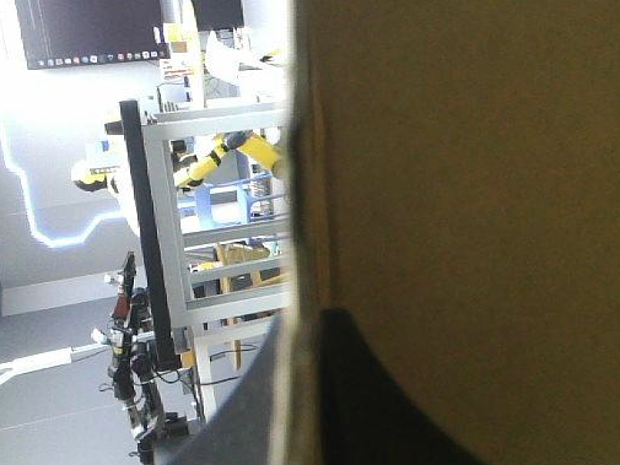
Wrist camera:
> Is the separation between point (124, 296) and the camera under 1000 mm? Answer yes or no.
No.
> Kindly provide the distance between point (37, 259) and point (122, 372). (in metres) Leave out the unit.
3.583
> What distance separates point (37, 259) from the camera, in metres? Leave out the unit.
5.046
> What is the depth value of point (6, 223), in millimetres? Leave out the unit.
4910
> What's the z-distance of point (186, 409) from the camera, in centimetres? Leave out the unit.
236.7
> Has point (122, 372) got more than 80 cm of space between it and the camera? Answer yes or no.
Yes.
